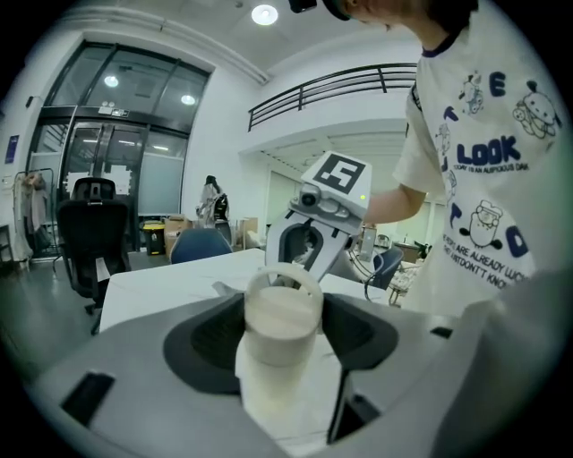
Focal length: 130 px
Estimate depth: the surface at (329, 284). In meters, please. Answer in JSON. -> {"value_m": 0.45}
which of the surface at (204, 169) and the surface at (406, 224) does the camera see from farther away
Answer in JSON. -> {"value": "surface at (406, 224)"}
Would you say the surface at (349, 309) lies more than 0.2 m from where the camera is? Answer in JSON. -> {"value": false}
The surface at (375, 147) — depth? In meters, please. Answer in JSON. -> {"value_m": 2.29}
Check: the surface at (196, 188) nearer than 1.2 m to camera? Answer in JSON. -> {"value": false}
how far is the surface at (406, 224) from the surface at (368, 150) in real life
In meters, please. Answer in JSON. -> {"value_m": 2.91}
